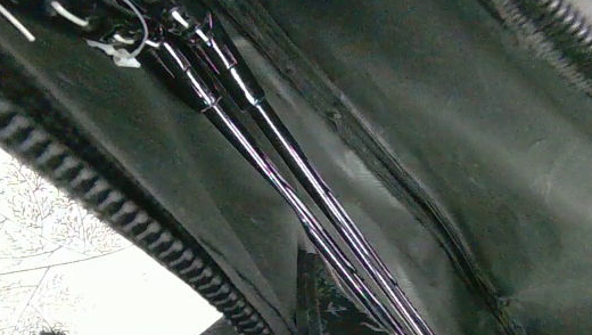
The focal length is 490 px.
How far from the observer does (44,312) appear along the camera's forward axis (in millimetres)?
207

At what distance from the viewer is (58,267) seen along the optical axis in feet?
0.683

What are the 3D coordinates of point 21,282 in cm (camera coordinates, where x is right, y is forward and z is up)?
(-11.5, 20.4, -4.8)

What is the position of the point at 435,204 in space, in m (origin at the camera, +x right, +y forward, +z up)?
(0.066, 0.231, -0.018)

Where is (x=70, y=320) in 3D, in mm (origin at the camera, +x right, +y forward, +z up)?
(-98, 210, -67)

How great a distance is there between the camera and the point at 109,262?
215mm

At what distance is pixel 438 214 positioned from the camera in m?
0.232

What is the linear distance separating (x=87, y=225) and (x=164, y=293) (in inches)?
1.80

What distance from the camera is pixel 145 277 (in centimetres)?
22.0

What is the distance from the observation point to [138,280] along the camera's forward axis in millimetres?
219

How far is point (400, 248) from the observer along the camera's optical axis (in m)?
0.236

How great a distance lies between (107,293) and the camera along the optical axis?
215 millimetres

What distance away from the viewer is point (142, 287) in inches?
8.65
